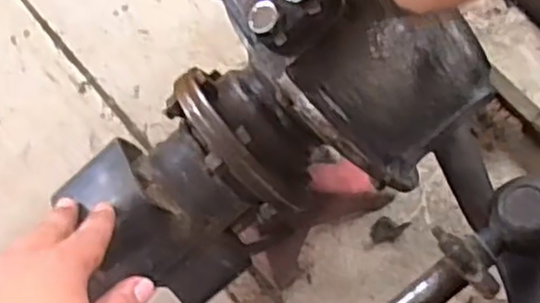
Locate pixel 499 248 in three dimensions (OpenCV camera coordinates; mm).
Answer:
(136, 57, 439)

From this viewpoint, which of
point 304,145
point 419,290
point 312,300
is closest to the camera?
point 419,290

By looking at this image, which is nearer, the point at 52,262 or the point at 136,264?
the point at 52,262

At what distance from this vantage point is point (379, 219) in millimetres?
778

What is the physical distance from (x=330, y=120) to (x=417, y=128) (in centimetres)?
6.1

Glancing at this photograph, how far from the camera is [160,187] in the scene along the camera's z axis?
489mm

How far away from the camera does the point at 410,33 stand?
412 mm

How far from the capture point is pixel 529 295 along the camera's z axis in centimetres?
46.8

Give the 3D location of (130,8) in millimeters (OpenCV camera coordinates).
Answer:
(-158, -162, 829)

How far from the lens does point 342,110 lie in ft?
1.396

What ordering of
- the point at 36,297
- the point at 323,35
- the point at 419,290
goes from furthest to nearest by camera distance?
the point at 419,290, the point at 323,35, the point at 36,297

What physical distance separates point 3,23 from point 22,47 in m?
0.037

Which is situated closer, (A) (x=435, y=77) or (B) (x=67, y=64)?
(A) (x=435, y=77)

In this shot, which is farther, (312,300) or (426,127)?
(312,300)

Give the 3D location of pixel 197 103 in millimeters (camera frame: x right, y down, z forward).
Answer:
(-46, -31, 465)

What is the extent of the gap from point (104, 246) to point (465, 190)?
0.822 ft

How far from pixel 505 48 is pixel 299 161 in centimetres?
35.5

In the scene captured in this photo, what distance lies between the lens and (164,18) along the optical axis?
0.826m

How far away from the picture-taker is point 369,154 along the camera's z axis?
43.5cm

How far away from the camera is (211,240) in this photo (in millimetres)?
541

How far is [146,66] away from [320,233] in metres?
0.271

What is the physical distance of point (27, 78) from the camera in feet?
2.821

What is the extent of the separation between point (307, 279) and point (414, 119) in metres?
0.393
